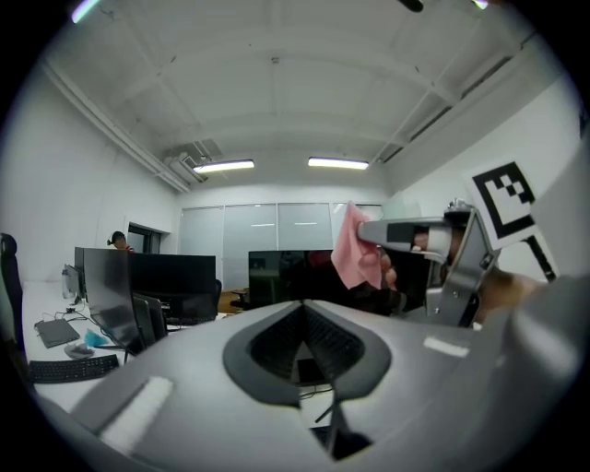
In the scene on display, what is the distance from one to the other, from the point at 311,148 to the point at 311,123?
0.857 metres

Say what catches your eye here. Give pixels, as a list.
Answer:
- cloth (350, 251)
- dark screen (281, 277)

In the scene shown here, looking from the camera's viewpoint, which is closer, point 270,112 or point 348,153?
point 270,112

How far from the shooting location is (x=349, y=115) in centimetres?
203.8

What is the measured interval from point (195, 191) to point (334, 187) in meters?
3.368

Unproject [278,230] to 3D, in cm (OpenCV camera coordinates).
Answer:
(-37.0, -6.1, 285.7)

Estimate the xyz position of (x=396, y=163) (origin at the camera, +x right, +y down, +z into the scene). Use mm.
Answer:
(2489, -1750, 2785)

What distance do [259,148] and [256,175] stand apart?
25.48 inches

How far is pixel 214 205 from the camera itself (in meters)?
2.854

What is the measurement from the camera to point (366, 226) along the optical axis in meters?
0.153

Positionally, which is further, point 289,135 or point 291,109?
point 289,135

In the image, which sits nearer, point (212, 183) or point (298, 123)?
point (298, 123)

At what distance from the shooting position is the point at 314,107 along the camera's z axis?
75.09 inches

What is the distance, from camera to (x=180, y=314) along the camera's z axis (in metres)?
0.587

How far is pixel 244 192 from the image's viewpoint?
116.40 inches

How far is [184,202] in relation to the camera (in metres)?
2.824

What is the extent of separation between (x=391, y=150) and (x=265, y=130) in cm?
304.6

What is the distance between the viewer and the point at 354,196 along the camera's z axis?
310.9 cm
